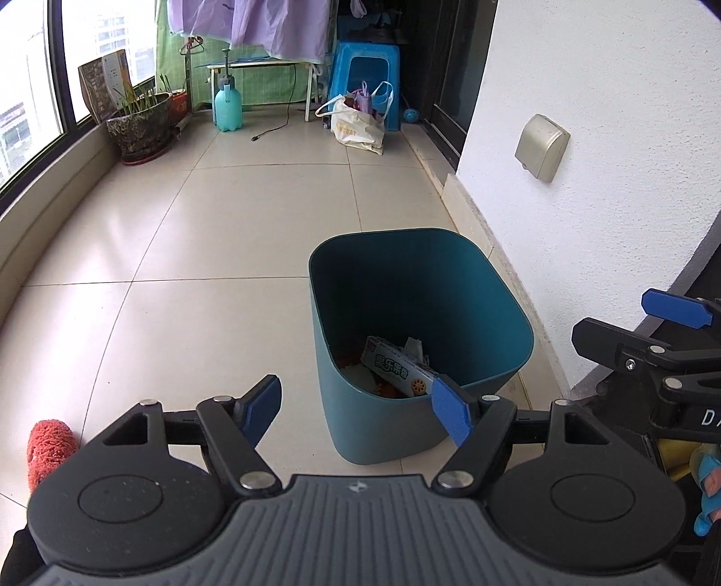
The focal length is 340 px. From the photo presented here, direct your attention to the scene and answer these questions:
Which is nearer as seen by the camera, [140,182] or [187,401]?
[187,401]

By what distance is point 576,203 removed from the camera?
1.544 ft

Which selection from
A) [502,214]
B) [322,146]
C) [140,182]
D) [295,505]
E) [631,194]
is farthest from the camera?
[322,146]

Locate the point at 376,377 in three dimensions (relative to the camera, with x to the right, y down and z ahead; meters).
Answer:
(0.030, 0.122, 0.529)

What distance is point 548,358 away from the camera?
1.849ft

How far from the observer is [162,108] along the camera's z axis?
1052 mm

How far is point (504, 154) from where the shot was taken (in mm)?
688

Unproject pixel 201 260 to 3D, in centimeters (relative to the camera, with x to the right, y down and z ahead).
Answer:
(-38.4, -9.6, 76.7)

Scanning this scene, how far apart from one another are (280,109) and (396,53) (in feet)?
2.158

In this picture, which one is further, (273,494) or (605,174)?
(605,174)

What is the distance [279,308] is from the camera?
2.287ft

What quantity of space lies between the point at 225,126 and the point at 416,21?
1.074 metres

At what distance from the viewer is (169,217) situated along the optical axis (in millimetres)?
873

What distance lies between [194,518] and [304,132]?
1525 millimetres

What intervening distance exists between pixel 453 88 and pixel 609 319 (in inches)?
48.34

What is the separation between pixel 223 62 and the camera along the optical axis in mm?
1179

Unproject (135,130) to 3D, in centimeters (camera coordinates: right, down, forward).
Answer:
(-87.7, -66.6, 99.9)

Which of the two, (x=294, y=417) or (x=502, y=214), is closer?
(x=294, y=417)

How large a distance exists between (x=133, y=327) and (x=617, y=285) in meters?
0.907

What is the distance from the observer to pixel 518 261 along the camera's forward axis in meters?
0.677

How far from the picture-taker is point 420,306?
523 mm

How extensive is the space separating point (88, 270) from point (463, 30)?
1.566 m

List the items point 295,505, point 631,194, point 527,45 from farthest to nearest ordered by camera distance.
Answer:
point 527,45 → point 631,194 → point 295,505
